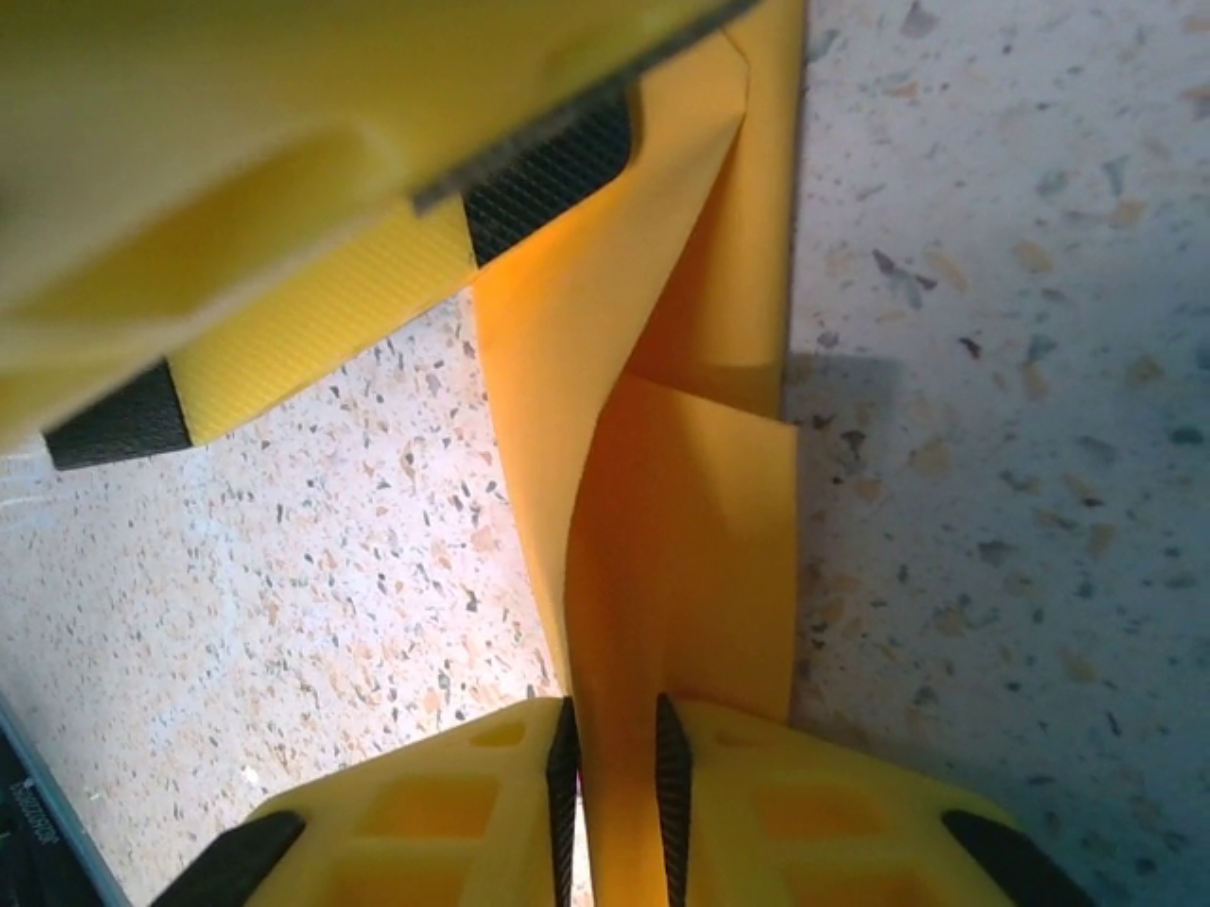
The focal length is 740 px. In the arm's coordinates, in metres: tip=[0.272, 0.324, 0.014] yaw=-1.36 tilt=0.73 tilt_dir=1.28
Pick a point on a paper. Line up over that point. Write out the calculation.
Paper: at (681, 547)
Where the gripper would land: (618, 735)
Error right in the image ≈ 0.010 m
Error up in the image ≈ 0.026 m
Image right, in the arm's axes = (cos(yaw), sin(yaw)) = (cos(-1.36), sin(-1.36)) = (0.209, -0.978)
Image up, in the arm's axes = (-sin(yaw), cos(yaw)) = (0.978, 0.209)
Move = error right × image right + error up × image up = 0.010 × (0.209, -0.978) + 0.026 × (0.978, 0.209) = (0.028, -0.004) m
Target = tip + move = (0.272, 0.324) + (0.028, -0.004) = (0.300, 0.320) m
Length of the move = √(0.028² + (-0.004)²) = 0.028 m
Lined up to begin with (within 0.02 m)? 0.028 ≥ 0.02, so no
